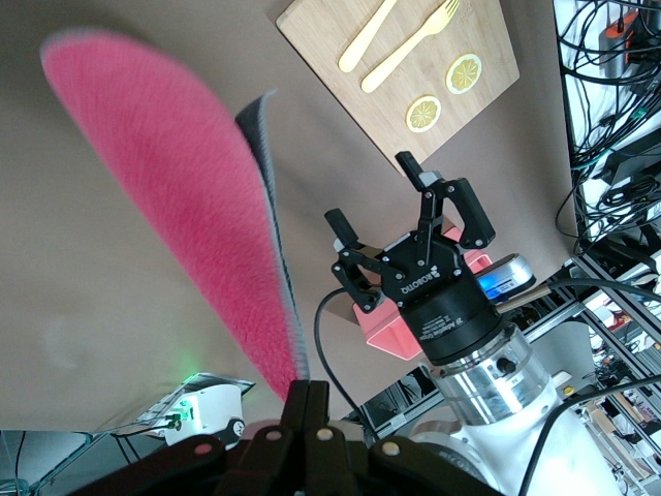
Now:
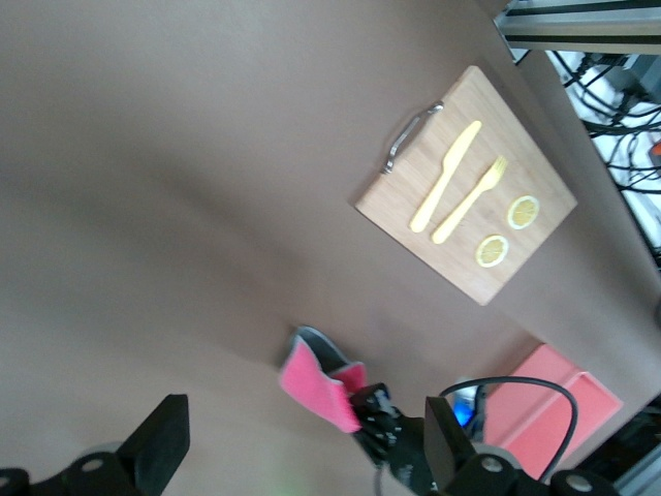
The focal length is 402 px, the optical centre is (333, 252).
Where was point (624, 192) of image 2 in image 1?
[566, 77]
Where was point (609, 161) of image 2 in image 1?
[563, 35]
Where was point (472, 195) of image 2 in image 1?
[414, 39]
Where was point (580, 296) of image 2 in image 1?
[498, 183]
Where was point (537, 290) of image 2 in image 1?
[460, 170]
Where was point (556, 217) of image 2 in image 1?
[495, 88]
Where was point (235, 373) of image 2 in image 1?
[123, 213]
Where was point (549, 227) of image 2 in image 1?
[486, 99]
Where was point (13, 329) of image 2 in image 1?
out of view
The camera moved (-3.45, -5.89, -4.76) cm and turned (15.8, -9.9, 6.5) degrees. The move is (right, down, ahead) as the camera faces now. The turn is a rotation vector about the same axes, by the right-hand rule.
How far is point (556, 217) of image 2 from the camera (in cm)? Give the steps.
Same point in image 1: (495, 88)
Lens distortion: small
Corrected for the turn = (495, 88) rotated by (-15.8, 9.9, -6.5) degrees = (552, 178)
Disparity in y = 178 − 217 = -39 px
Pixels from centre = 178 − 252 = -74 px
Depth = (focal length × move down − pixels from centre × move ahead) / disparity = (402 × (-5.89) − (-74) × (-4.76)) / (-39) = (-2367.78 − 352.24) / (-39) = -2720.02 / (-39) = 69.7 cm
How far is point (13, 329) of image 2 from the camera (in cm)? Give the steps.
Same point in image 1: out of view, so can't triangulate
Depth by eye ≈ 48.7 cm
